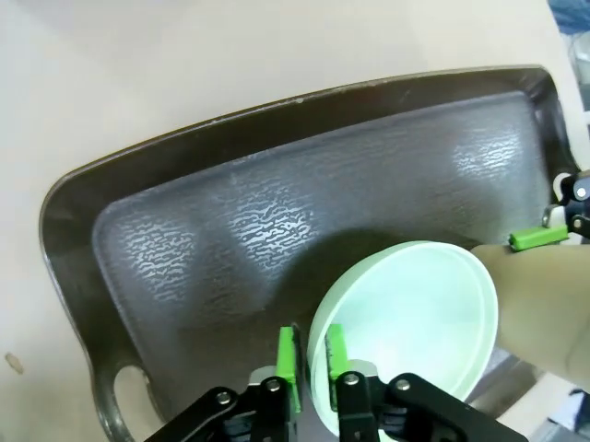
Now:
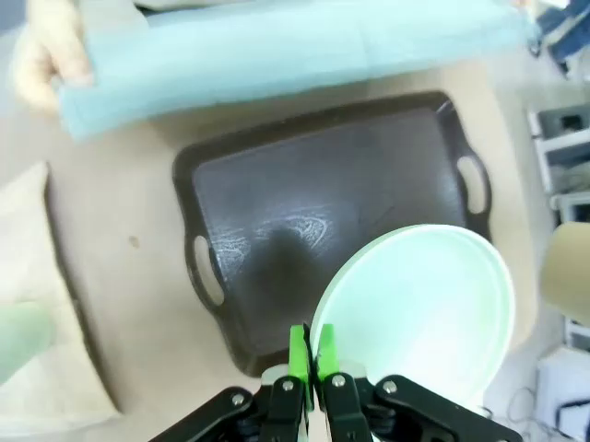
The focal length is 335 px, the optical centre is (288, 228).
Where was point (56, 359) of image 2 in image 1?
out of view
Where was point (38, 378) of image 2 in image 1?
out of view
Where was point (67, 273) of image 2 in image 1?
out of view
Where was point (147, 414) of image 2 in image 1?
out of view
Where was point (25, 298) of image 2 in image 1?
out of view
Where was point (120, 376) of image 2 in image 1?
out of view
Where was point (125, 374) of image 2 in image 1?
out of view
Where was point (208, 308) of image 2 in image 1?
out of view
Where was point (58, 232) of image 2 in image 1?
out of view
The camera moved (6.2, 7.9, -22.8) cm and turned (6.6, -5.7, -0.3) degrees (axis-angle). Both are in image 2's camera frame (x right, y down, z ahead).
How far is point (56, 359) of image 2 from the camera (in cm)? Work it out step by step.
Match in image 1: out of view, so can't triangulate
Depth ~ 33.3 cm
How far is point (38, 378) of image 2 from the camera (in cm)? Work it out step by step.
Match in image 1: out of view, so can't triangulate
Depth ~ 31.6 cm
